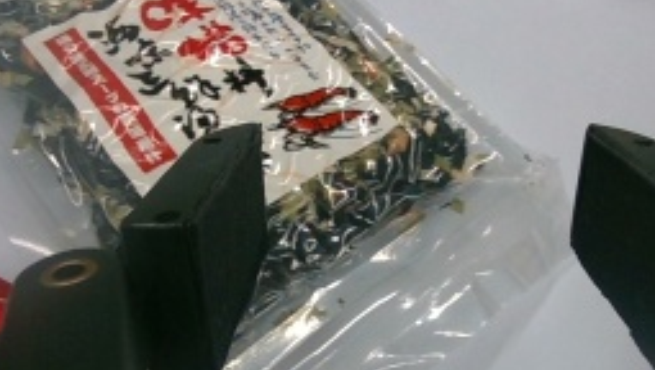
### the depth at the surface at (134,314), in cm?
around 7.4 centimeters

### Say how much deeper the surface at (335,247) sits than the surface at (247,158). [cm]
around 9.8 centimeters

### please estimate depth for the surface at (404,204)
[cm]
around 21.1 centimeters

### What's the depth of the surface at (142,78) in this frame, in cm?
around 22.5 centimeters

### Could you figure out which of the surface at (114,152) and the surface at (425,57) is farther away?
the surface at (425,57)

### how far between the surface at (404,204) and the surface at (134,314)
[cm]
around 14.8 centimeters

